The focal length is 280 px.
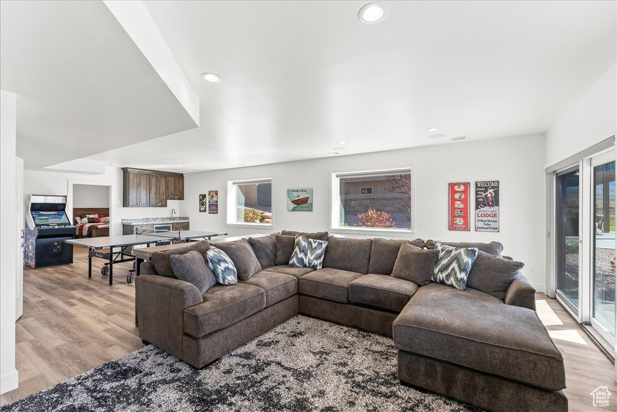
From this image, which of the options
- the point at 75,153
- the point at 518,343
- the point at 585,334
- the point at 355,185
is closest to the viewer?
the point at 518,343

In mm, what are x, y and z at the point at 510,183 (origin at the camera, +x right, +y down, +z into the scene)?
(3146, -353, 4398)

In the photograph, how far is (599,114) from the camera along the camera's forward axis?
2.46 m

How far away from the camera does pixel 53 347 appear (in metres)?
2.62

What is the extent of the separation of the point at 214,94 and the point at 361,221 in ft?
13.5

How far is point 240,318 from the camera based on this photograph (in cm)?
257

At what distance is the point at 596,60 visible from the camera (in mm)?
2133

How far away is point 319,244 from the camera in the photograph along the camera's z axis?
3.95 meters

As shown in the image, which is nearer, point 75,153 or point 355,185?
point 75,153

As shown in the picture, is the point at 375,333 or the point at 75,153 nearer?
the point at 375,333

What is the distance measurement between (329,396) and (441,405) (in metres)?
0.74

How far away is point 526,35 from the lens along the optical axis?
1806 mm

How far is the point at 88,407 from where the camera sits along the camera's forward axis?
72.2 inches

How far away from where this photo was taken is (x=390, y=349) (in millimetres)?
2580

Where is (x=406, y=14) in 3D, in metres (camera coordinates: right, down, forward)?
(0.55, -1.08, 1.59)

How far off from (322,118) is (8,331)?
336 cm

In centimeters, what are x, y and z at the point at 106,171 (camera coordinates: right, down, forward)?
(-519, -89, 723)

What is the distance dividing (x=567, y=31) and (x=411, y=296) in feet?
7.61

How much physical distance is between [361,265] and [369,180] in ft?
8.67

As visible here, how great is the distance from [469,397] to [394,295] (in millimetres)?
1075

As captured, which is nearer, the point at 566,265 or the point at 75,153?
the point at 566,265

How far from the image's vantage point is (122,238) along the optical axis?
496cm

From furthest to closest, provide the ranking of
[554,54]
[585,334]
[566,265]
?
[566,265] → [585,334] → [554,54]
